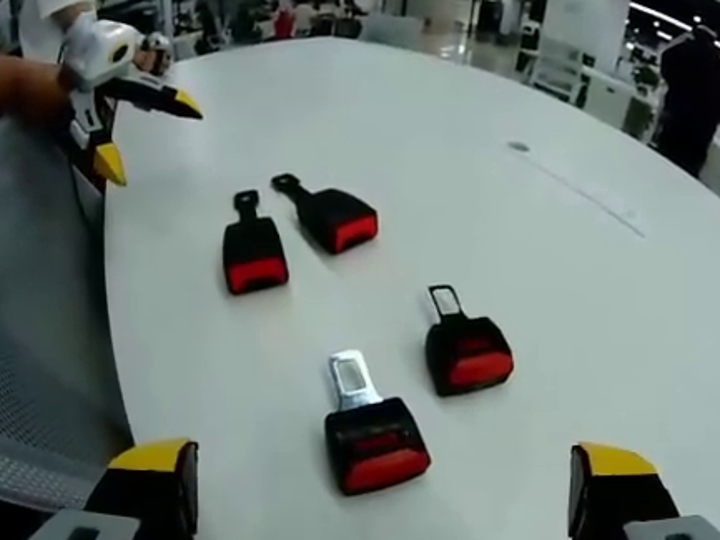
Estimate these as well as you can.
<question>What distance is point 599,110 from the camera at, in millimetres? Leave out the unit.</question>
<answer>2307</answer>
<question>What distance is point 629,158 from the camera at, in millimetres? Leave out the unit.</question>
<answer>607</answer>
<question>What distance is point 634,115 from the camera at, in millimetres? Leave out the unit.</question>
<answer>2075</answer>
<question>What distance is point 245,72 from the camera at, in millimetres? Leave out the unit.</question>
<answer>924</answer>
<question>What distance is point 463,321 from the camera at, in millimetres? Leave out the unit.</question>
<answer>234</answer>
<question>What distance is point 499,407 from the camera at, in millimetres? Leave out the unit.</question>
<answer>212</answer>
